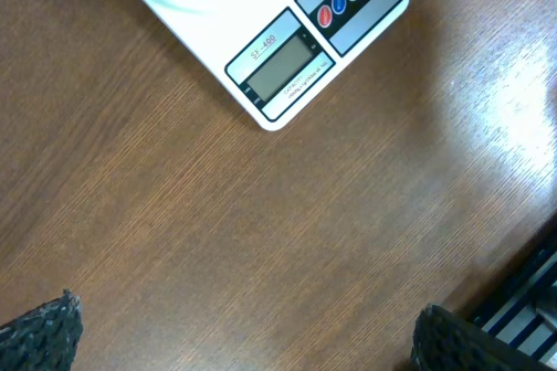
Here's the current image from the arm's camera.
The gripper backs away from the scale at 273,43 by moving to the left.
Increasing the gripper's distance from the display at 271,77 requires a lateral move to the left.
